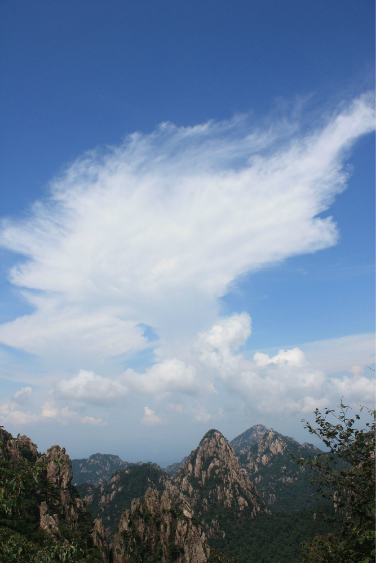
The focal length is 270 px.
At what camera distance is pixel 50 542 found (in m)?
33.8

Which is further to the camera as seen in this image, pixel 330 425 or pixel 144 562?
pixel 144 562

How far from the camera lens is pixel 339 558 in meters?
11.7

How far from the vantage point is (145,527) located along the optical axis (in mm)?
68562

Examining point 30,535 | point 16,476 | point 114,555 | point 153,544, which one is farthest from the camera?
point 153,544

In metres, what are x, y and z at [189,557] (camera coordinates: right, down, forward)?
(0.27, 64.97, 63.47)

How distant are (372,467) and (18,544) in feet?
58.3

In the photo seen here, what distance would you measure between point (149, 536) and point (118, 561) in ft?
46.2

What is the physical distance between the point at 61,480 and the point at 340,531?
217 ft

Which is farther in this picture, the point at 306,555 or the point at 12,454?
the point at 12,454

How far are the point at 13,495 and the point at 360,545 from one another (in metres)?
13.1

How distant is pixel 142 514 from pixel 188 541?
524 inches

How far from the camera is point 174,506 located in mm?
76500

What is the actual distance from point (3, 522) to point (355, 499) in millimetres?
49139

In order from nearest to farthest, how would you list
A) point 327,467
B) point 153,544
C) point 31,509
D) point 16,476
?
point 16,476
point 327,467
point 31,509
point 153,544

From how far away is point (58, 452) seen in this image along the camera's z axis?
62.3 meters

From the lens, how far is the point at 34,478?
30.9 feet

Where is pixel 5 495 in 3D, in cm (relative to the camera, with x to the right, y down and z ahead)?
(-637, 750, 943)

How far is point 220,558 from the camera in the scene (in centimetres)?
6381

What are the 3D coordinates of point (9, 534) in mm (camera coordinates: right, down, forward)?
(-16178, 22889, 24406)

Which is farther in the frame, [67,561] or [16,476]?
[67,561]

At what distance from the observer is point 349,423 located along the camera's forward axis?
12.7 meters

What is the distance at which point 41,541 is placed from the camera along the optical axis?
38875 mm
